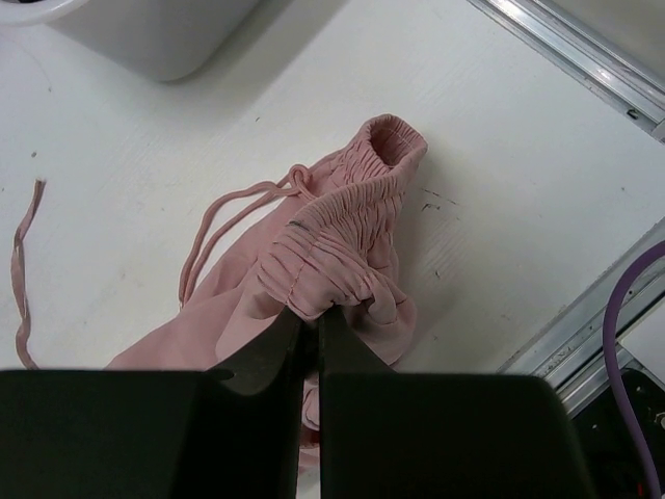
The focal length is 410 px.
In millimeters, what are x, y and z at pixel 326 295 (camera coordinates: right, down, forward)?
(-2, 13, 129)

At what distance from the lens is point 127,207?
0.40 m

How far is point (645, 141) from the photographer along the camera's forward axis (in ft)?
0.96

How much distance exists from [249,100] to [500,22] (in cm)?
22.2

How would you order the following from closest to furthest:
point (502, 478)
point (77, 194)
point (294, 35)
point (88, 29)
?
point (502, 478) < point (88, 29) < point (294, 35) < point (77, 194)

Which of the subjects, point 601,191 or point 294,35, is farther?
point 294,35

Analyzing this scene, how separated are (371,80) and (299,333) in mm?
295

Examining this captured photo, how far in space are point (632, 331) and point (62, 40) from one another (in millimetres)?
599

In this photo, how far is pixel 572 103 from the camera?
30.5 cm

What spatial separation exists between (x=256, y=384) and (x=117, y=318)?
38.4 centimetres

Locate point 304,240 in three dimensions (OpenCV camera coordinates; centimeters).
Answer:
(-0.9, -0.5, 13.7)

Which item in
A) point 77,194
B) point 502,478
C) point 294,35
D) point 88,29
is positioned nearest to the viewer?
point 502,478

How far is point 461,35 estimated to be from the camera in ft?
1.08

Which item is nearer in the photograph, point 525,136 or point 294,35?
point 525,136

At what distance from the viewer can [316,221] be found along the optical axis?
14.2cm

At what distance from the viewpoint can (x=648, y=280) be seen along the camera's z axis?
0.945ft

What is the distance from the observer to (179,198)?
0.39 metres

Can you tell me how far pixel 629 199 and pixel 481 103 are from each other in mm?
129

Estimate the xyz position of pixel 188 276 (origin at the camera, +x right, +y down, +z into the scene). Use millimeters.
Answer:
(-135, 19, 379)

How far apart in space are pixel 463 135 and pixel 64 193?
40.0 cm

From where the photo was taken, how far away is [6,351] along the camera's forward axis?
0.43 m

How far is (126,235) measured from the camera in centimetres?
39.9
